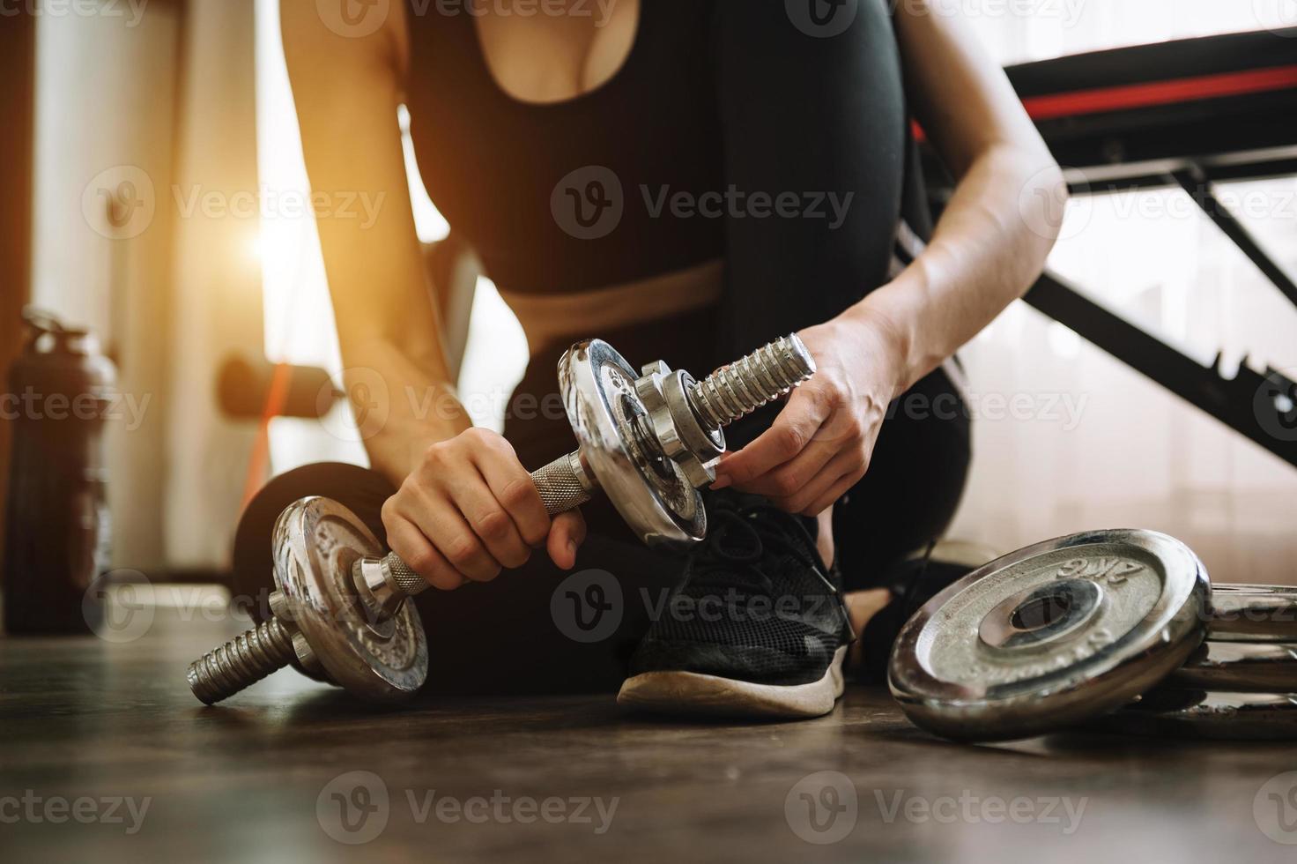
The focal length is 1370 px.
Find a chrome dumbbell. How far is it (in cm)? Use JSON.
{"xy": [613, 454], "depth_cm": 61.4}
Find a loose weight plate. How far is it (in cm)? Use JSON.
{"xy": [1049, 636], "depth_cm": 63.3}
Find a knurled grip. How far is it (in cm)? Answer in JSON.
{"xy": [552, 492], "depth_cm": 66.2}
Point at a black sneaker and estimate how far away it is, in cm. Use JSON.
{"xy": [744, 621], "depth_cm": 71.5}
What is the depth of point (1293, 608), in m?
0.659
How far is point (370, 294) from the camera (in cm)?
91.7
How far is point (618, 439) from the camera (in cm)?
61.6
